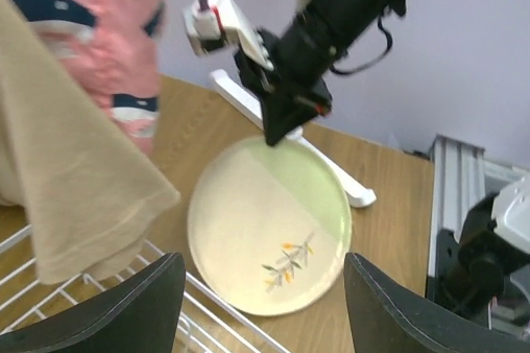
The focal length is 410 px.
Would tapping the beige cloth at (x=28, y=142) from the right move it closer to the middle of the image?
no
To drag the beige cloth at (x=28, y=142) away from the centre of the photo, which way should it be pulled, right or left?
left
